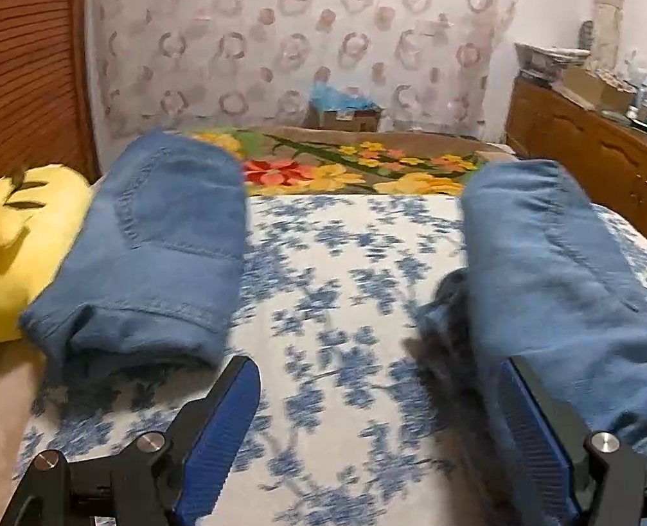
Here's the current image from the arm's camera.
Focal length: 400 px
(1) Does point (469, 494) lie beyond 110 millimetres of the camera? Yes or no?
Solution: yes
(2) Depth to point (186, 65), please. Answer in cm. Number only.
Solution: 170.4
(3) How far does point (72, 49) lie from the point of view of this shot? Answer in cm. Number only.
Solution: 83.3
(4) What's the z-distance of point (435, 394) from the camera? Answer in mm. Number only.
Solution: 230
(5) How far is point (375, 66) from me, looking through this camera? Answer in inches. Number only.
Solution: 71.7
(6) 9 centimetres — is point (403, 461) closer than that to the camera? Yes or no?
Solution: no
